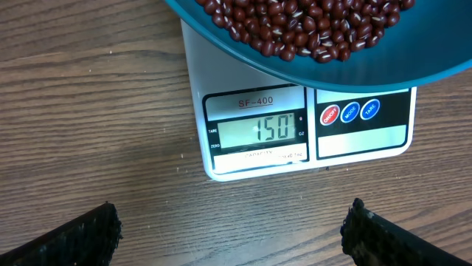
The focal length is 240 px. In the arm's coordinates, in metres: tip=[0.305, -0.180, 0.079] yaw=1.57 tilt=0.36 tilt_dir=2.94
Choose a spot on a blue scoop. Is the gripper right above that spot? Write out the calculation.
Blue scoop: pixel (422, 52)
Spot straight below the gripper: (227, 171)
Offset right in the picture ≈ 0.078 m
Offset up in the picture ≈ 0.068 m
Picture right, in the arm's axes = (cos(yaw), sin(yaw)) = (cos(1.57), sin(1.57)) = (0.001, 1.000)
Picture up, in the arm's axes = (-sin(yaw), cos(yaw)) = (-1.000, 0.001)
Move = offset right · picture right + offset up · picture up = 0.078 · (0.001, 1.000) + 0.068 · (-1.000, 0.001) = (-0.068, 0.078) m
Goal = tip + move = (0.305, -0.180) + (-0.068, 0.078) = (0.237, -0.102) m
Distance to move = √((-0.068)² + 0.078²) = 0.103 m
Lined up (within 0.02 m)? 0.103 ≥ 0.02, so no
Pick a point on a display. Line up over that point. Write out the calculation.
Display: pixel (258, 130)
Spot straight below the gripper: (227, 171)
Offset right in the picture ≈ 0.020 m
Offset up in the picture ≈ 0.029 m
Picture right, in the arm's axes = (cos(yaw), sin(yaw)) = (cos(1.57), sin(1.57)) = (0.001, 1.000)
Picture up, in the arm's axes = (-sin(yaw), cos(yaw)) = (-1.000, 0.001)
Move = offset right · picture right + offset up · picture up = 0.020 · (0.001, 1.000) + 0.029 · (-1.000, 0.001) = (-0.029, 0.020) m
Goal = tip + move = (0.305, -0.180) + (-0.029, 0.020) = (0.276, -0.160) m
Distance to move = √((-0.029)² + 0.020²) = 0.035 m
Lined up before moving (within 0.02 m)? 0.035 ≥ 0.02, so no
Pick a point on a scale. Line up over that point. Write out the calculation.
Scale: pixel (279, 126)
Spot straight below the gripper: (227, 171)
Offset right in the picture ≈ 0.034 m
Offset up in the picture ≈ 0.032 m
Picture right, in the arm's axes = (cos(yaw), sin(yaw)) = (cos(1.57), sin(1.57)) = (0.001, 1.000)
Picture up, in the arm's axes = (-sin(yaw), cos(yaw)) = (-1.000, 0.001)
Move = offset right · picture right + offset up · picture up = 0.034 · (0.001, 1.000) + 0.032 · (-1.000, 0.001) = (-0.032, 0.034) m
Goal = tip + move = (0.305, -0.180) + (-0.032, 0.034) = (0.273, -0.146) m
Distance to move = √((-0.032)² + 0.034²) = 0.047 m
Lined up before moving (within 0.02 m)? 0.047 ≥ 0.02, so no
